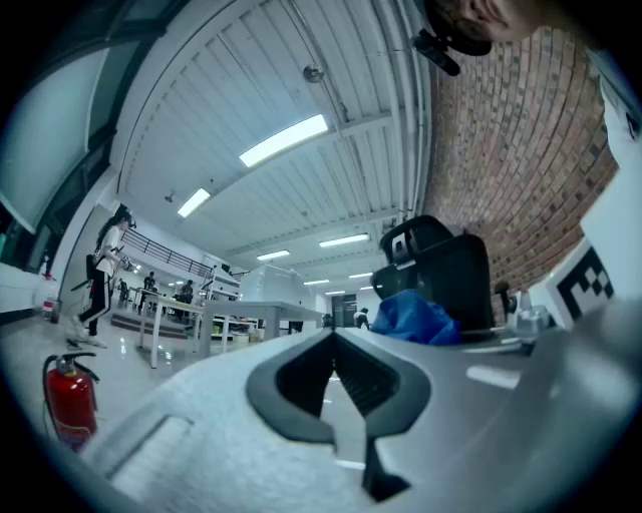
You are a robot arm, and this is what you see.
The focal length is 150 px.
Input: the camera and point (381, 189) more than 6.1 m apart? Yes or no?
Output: No
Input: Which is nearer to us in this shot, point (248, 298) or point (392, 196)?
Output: Between point (248, 298) and point (392, 196), the one that comes first in depth is point (248, 298).
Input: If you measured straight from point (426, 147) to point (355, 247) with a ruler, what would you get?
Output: Straight-line distance, point (426, 147) to point (355, 247): 3.12 m.
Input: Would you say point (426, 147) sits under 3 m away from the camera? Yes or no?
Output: Yes
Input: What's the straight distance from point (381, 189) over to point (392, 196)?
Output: Point (381, 189) and point (392, 196) are 0.31 m apart.
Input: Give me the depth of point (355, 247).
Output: The camera is separated from point (355, 247) by 4.30 m.
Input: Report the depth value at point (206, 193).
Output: In this image, the depth of point (206, 193) is roughly 1.91 m.
